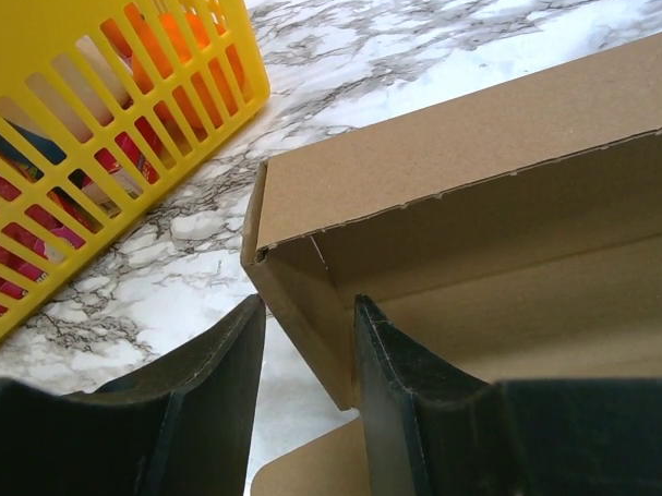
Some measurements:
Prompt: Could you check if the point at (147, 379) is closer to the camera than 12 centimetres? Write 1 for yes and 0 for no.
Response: 1

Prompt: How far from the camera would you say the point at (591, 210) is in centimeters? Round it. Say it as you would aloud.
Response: Sixteen centimetres

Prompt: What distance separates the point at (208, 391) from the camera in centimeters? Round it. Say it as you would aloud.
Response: Eight centimetres

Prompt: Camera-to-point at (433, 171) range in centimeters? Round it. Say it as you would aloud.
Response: Eleven centimetres

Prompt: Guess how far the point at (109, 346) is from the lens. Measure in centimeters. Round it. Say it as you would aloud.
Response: Twenty-four centimetres

